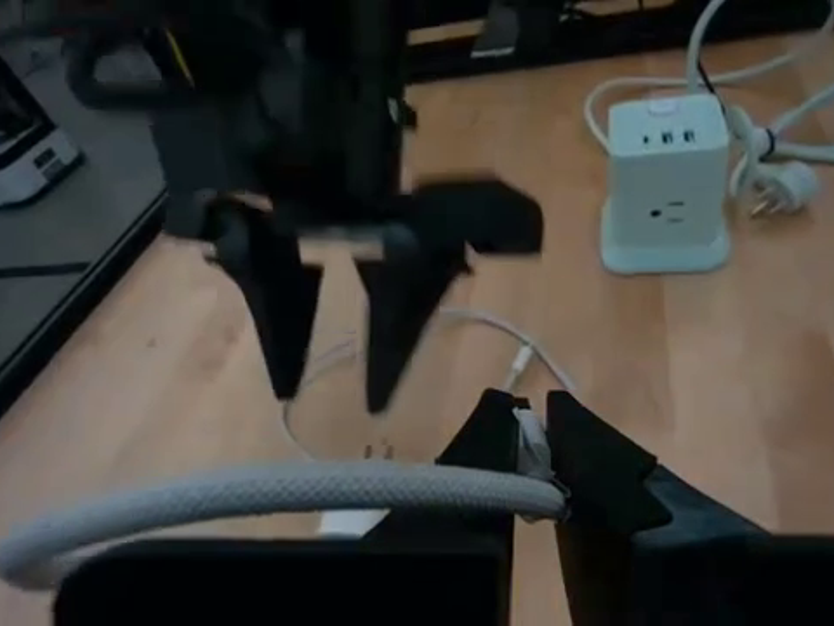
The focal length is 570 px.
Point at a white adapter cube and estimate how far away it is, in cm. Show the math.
Location: (666, 235)
Opposite edges: (665, 98), (665, 272)
Apparent size = 272 − 98 = 174 px
Actual size ≈ 10.9 cm
Distance from the camera = focal length × actual size / apparent size = 570 × 10.9 / 174 = 35.7 cm
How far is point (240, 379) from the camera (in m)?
0.39
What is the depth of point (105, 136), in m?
3.26
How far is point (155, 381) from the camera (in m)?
0.41
